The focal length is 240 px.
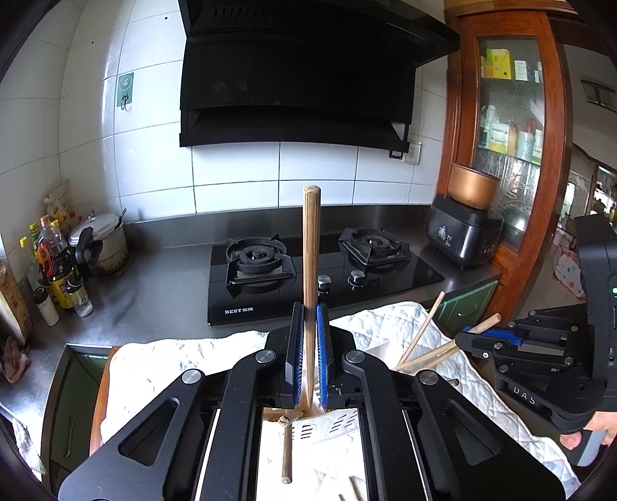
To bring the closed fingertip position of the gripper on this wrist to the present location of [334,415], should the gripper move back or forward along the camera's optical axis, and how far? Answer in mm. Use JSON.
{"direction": "forward", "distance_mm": 82}

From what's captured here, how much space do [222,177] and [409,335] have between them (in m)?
0.79

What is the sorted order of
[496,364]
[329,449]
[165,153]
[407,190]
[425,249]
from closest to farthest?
[496,364] → [329,449] → [165,153] → [425,249] → [407,190]

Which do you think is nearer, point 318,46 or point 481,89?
point 318,46

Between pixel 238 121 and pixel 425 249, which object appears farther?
pixel 425 249

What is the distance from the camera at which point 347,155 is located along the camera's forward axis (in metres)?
0.93

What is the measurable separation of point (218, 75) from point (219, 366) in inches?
31.60

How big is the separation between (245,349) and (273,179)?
25.66 inches

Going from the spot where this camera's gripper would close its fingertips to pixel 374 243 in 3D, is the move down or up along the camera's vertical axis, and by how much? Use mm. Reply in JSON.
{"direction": "up", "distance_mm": 56}

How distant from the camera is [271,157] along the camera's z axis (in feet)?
2.75

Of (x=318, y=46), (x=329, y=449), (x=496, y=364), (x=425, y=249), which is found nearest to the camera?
(x=496, y=364)

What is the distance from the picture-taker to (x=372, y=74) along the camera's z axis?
702 mm

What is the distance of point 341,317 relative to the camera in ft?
1.75

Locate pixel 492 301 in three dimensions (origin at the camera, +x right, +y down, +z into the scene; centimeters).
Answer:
(85.0, 24.4, 85.9)

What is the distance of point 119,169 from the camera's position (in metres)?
0.65

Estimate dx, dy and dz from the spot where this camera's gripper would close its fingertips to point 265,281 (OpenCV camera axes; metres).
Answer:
(-0.134, 0.058, 0.545)

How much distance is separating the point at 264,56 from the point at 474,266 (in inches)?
43.84

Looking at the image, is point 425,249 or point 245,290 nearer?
point 245,290

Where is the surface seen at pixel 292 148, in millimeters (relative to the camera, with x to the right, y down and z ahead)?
(-71, -385, 846)

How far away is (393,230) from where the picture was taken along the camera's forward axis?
1.09 metres

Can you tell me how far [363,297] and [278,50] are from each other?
2.730 feet

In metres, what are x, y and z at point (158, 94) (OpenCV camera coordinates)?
(-0.548, -0.556, 0.580)

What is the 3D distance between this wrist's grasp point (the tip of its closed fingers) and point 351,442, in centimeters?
30.1

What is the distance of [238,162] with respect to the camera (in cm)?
80.9

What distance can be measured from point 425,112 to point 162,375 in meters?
1.37

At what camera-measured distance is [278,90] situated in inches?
25.58

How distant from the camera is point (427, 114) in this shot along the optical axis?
36.81 inches
